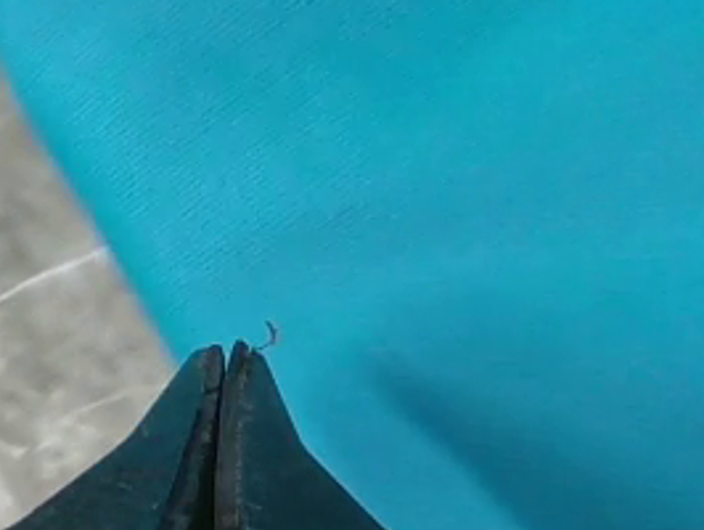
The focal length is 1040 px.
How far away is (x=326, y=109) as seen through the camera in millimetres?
183

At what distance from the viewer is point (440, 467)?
0.610ft

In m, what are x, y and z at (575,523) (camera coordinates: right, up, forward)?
(0.037, -0.043, 0.178)

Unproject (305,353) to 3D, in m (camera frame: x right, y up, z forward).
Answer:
(-0.009, -0.016, 0.194)

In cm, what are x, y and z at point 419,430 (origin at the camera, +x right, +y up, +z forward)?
(1.2, -2.9, 18.7)

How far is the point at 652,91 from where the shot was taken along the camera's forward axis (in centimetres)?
16.2

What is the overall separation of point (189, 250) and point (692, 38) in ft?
0.321

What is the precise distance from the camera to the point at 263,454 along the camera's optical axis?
0.335ft

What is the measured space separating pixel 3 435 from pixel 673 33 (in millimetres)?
196

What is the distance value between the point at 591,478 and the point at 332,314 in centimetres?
5.3

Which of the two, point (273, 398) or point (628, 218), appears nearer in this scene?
point (273, 398)

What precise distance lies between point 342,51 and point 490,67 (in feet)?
0.085

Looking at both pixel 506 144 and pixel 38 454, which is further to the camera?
pixel 38 454

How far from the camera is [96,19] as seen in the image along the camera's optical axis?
196 mm

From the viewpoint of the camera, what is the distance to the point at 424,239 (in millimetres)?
182

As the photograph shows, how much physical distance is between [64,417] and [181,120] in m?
0.100

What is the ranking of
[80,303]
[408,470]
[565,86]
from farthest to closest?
[80,303] → [408,470] → [565,86]

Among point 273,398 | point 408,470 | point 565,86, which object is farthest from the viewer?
point 408,470

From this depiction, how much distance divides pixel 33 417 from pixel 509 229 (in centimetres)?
14.7

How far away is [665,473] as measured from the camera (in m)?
0.171

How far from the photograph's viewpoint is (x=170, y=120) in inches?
7.71

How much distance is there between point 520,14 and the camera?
0.550 feet

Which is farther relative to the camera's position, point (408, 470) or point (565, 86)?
point (408, 470)
